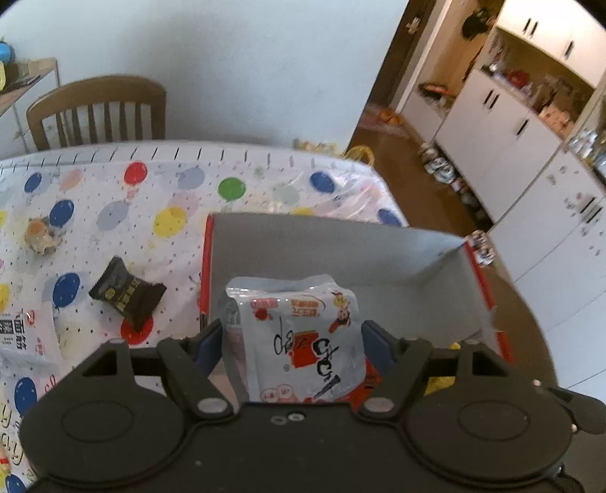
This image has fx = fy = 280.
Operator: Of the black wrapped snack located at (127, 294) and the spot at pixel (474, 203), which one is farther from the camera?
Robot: the spot at pixel (474, 203)
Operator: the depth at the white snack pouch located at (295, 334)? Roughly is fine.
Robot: 13 cm
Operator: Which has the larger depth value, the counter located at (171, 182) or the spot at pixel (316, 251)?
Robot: the counter located at (171, 182)
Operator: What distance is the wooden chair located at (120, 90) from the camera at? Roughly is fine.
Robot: 51 cm
